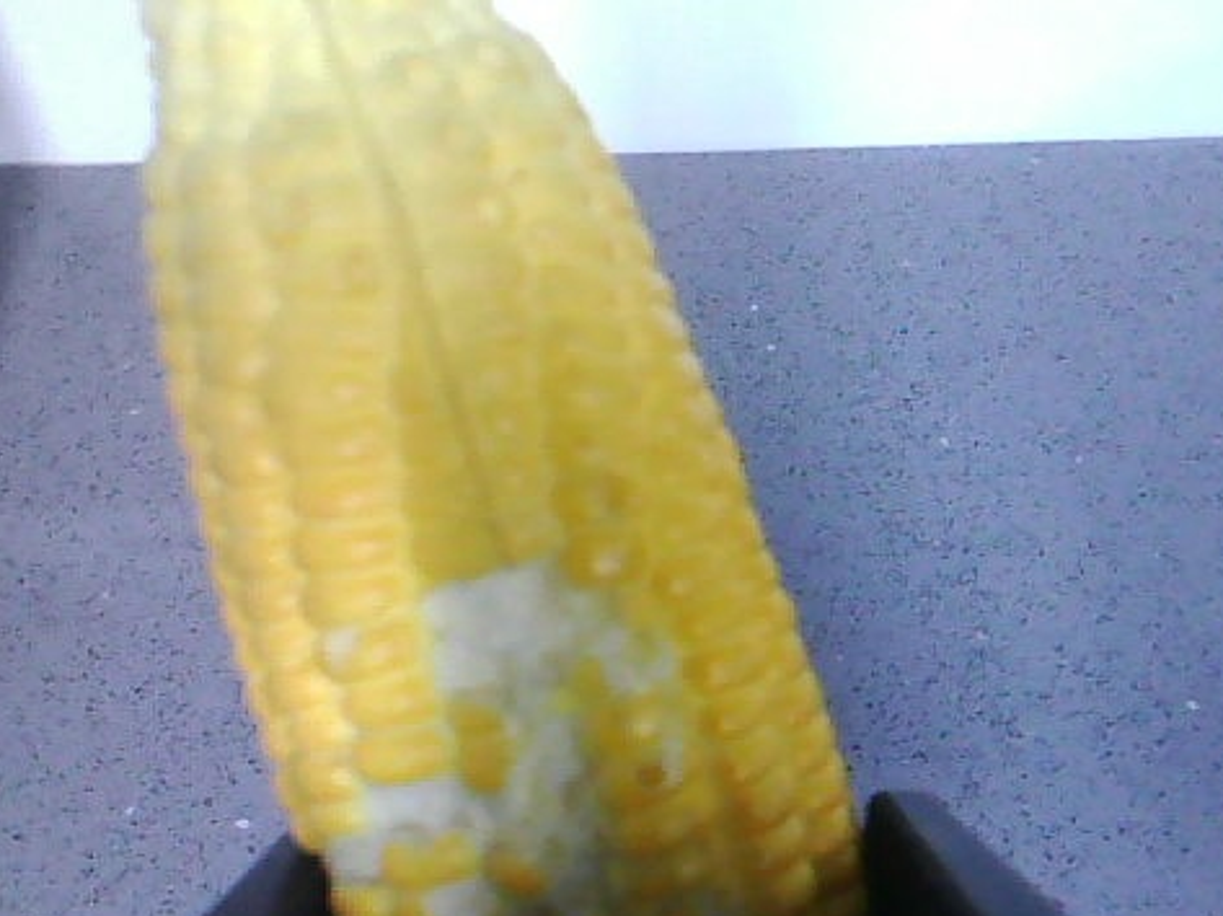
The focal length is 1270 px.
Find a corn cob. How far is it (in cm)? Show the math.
Pixel: (528, 679)
Edges: (252, 700), (766, 548)
Size in pixels = √((766 − 252)² + (700 − 548)²) = 536 px
Actual size ≈ 4.2 cm
Distance from the camera = focal length × actual size / size in pixels = 1270 × 4.2 / 536 = 10.0 cm
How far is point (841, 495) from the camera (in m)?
0.47
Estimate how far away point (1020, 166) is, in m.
0.54
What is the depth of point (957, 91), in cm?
53.3
